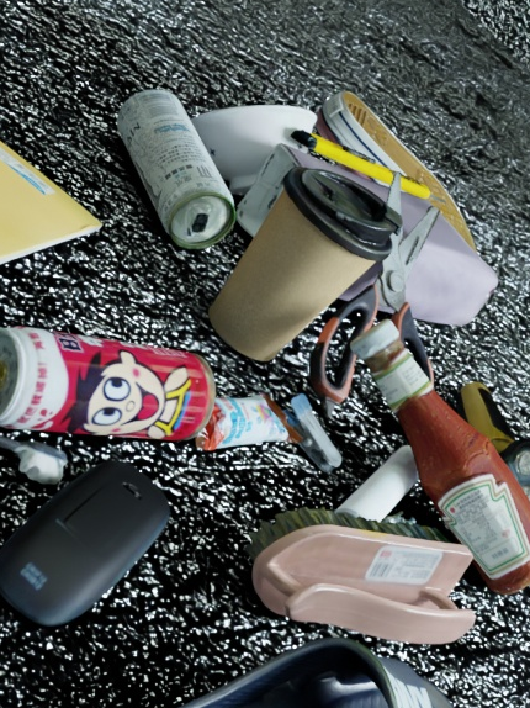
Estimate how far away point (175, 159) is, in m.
0.89
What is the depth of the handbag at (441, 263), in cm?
99.9
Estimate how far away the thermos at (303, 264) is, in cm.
81.6
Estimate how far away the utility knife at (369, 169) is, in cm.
102.6
